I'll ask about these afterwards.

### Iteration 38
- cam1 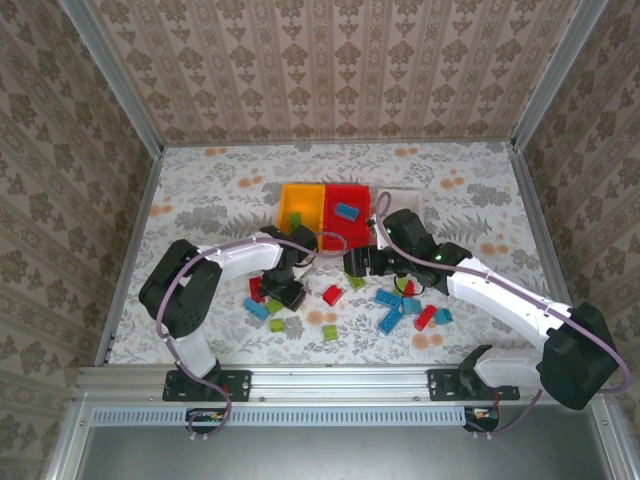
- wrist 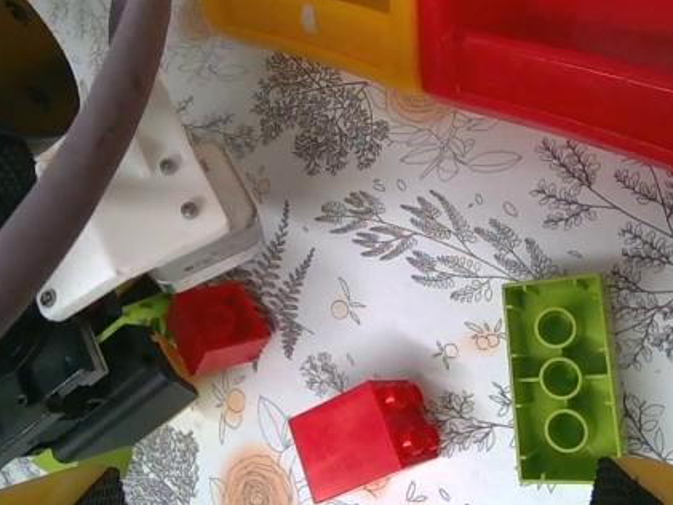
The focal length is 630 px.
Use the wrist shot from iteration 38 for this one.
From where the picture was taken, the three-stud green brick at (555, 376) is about 19.8 cm away.
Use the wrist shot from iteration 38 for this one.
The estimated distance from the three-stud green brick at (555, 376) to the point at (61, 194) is 16.3 cm.

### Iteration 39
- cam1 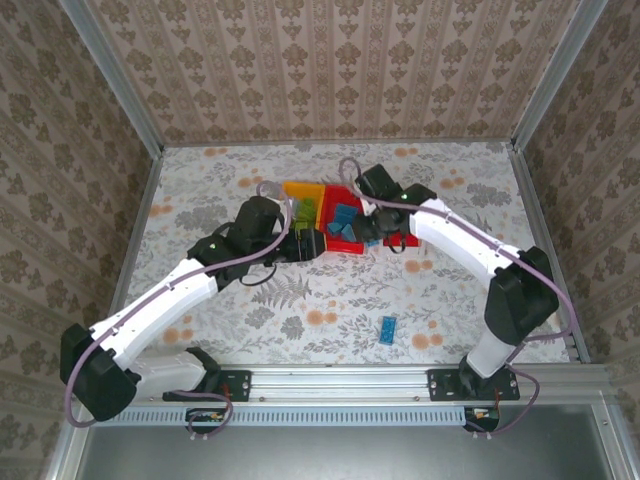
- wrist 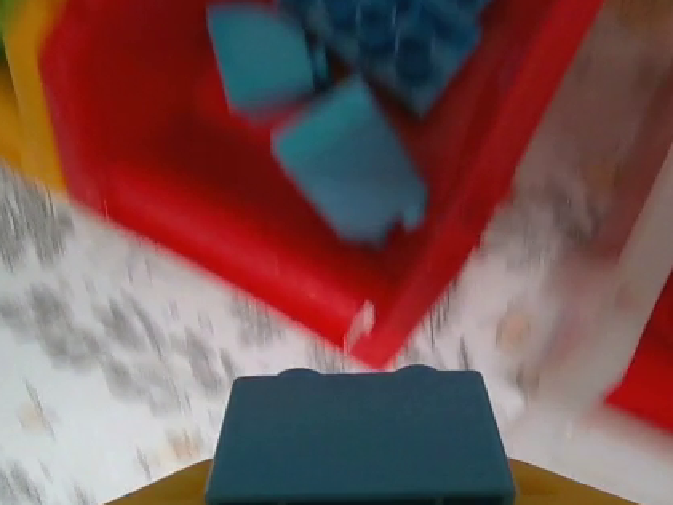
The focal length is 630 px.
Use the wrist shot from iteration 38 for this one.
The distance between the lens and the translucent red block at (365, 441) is 21.4 cm.
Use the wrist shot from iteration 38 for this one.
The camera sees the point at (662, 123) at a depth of 17.6 cm.
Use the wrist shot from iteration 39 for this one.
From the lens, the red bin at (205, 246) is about 19.9 cm away.
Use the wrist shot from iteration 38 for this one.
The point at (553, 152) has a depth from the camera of 22.9 cm.
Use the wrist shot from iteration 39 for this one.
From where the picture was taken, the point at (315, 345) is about 23.2 cm away.
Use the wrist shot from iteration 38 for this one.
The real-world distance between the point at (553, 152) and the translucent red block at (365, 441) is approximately 12.5 cm.
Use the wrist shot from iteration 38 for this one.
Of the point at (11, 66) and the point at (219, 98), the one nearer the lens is the point at (11, 66).
